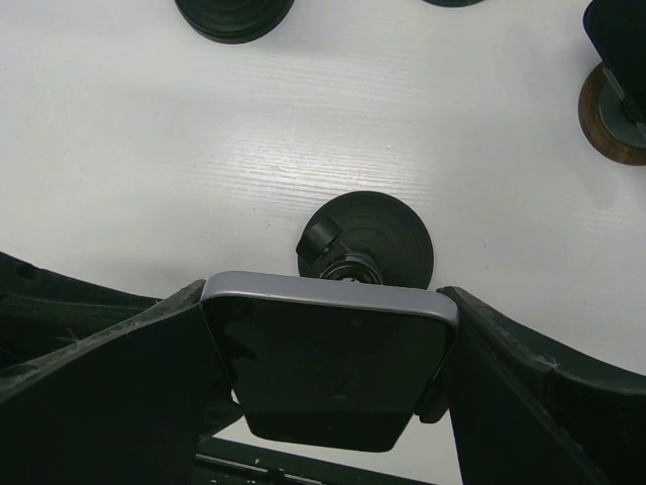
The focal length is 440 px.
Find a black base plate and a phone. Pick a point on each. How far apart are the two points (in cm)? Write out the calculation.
Black base plate: at (233, 20), depth ≈ 37.0 cm
Phone: at (334, 348), depth ≈ 12.2 cm
Difference across the image ≈ 23.4 cm
Depth difference = 37.0 − 12.2 = 24.8 cm
Straight-line distance = √(difference across the image² + depth difference²) = √(23.4² + 24.8²) = 34.1 cm
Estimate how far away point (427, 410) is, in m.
0.14
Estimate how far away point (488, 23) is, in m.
0.36
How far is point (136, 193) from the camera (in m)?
0.39
